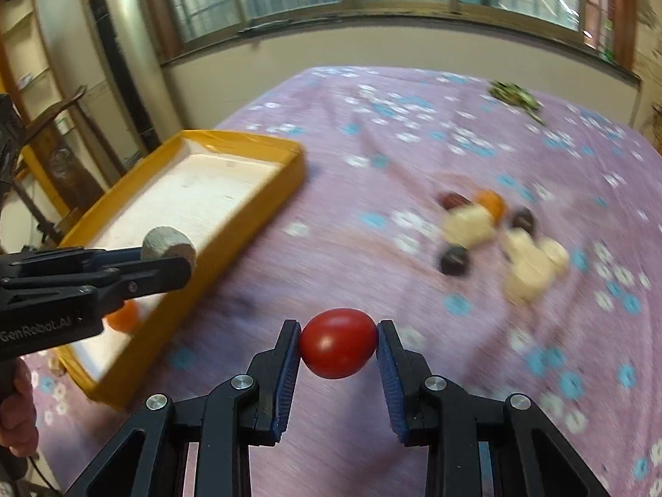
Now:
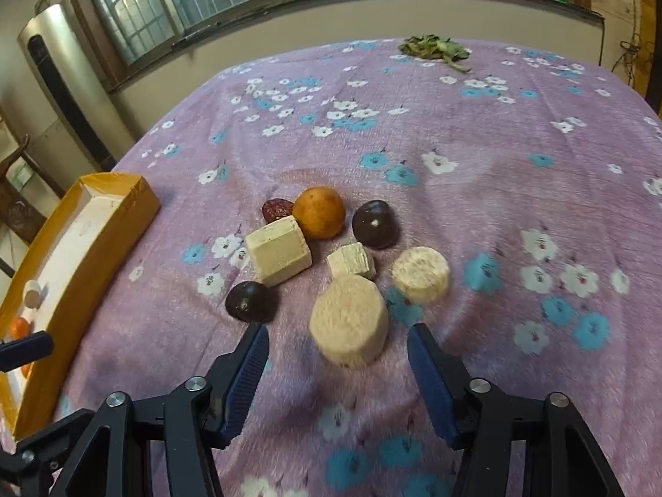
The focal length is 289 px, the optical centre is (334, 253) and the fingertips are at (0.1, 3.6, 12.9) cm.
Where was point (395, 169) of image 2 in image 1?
[521, 189]
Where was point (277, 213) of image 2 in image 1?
[457, 202]
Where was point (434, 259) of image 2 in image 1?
[560, 247]
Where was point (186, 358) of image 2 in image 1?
[389, 300]
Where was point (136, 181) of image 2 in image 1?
[296, 147]
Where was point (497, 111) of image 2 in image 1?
[569, 161]
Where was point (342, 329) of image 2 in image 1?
[535, 275]
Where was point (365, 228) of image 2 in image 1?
[521, 223]
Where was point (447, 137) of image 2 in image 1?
[542, 174]
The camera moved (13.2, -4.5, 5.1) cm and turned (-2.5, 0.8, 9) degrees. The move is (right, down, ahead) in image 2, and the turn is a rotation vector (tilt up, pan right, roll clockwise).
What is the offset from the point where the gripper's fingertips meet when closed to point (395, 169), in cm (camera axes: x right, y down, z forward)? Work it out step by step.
In image 1: (521, 189)
Lens distortion: too large to triangulate
Depth by eye ≈ 19.3 cm
Right of the camera ≈ 4.2 cm
Down from the camera ≈ -5.9 cm
From the fingertips = (right, down, depth) - fingertips = (4.2, -5.9, 19.3) - (0.1, 3.6, 12.9) = (4.1, -9.5, 6.4) cm
Is that point where the fingertips would close? no
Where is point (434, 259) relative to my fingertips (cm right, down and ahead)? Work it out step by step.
In image 1: (560, 247)
Lens distortion: too large to triangulate
Depth by eye ≈ 13.8 cm
Right of the camera ≈ 5.0 cm
Down from the camera ≈ 0.3 cm
From the fingertips = (right, down, depth) - fingertips = (5.0, 0.3, 13.8) - (0.1, 3.6, 12.9) = (4.9, -3.3, 0.9) cm
Is that point where the fingertips would close? no
